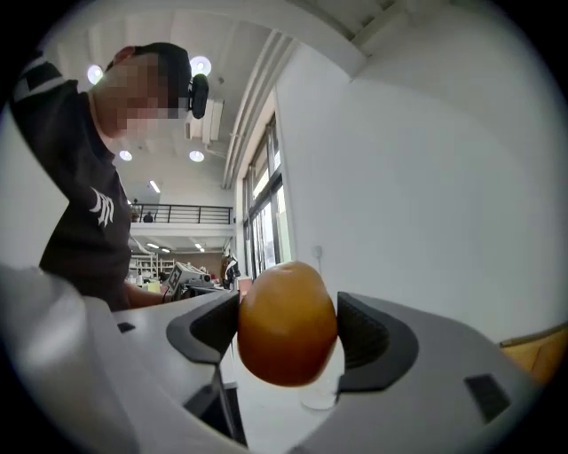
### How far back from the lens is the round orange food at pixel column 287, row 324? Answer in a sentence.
The distance from the camera to the round orange food at pixel column 287, row 324 is 0.08 meters.

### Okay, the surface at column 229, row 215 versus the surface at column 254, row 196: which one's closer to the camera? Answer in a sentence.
Of the surface at column 229, row 215 and the surface at column 254, row 196, the one in front from the camera's view is the surface at column 254, row 196.

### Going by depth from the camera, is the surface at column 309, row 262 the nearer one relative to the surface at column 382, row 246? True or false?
false

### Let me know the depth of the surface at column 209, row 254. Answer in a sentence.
From the viewpoint of this photo, the surface at column 209, row 254 is 6.31 meters away.

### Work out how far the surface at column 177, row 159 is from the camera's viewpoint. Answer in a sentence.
The camera sees the surface at column 177, row 159 at a depth of 4.41 meters.

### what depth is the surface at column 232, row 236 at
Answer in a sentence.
The depth at the surface at column 232, row 236 is 5.16 meters.

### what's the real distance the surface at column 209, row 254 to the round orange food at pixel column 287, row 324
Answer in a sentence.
In the real scene, the surface at column 209, row 254 and the round orange food at pixel column 287, row 324 are separated by 7.54 meters, point to point.

